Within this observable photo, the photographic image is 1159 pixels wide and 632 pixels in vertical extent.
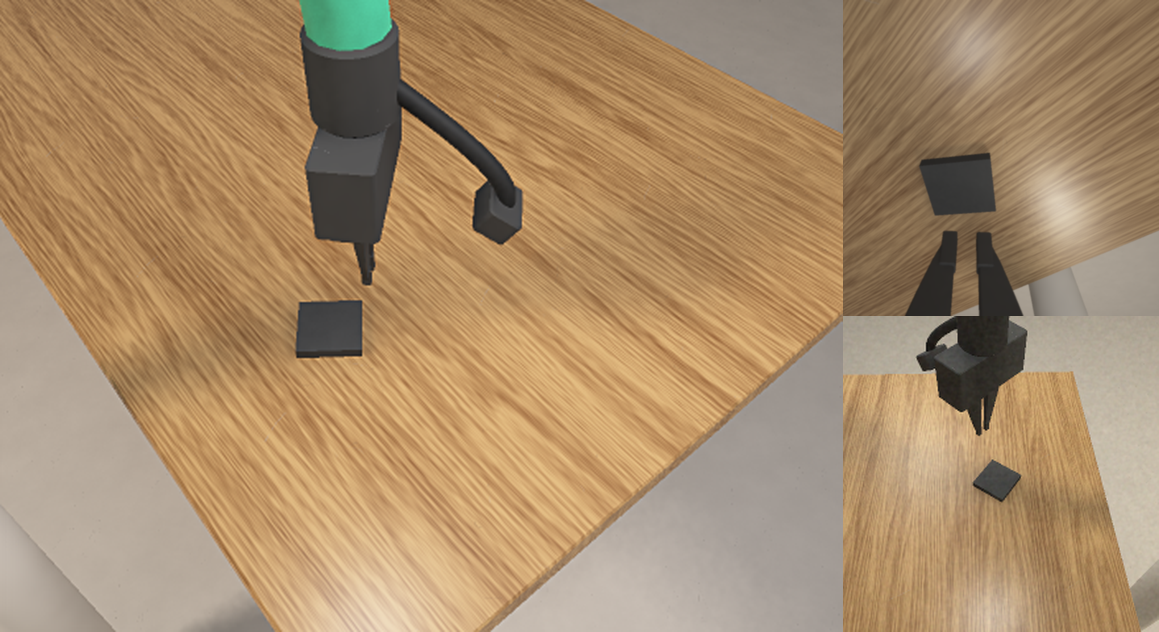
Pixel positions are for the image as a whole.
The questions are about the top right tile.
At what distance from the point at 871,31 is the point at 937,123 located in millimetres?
71

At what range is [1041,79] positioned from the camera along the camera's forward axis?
0.156 m

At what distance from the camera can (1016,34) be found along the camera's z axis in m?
0.139

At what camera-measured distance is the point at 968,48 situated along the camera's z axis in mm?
140

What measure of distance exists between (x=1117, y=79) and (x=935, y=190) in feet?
0.506

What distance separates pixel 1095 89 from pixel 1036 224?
13.6 cm

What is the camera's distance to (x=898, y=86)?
0.480 ft

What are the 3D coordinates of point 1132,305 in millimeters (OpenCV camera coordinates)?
(890, 1025, 1754)

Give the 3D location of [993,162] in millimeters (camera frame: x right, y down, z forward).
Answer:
(-7, 4, 189)

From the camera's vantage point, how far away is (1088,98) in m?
0.167

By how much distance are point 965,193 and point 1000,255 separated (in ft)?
0.356

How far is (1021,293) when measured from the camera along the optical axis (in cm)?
160.9

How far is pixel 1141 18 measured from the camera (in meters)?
0.144

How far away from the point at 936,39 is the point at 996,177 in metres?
0.116

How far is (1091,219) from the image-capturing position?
0.773 feet

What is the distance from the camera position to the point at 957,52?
0.459ft

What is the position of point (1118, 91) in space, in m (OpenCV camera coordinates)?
(0.076, -0.044, 0.167)
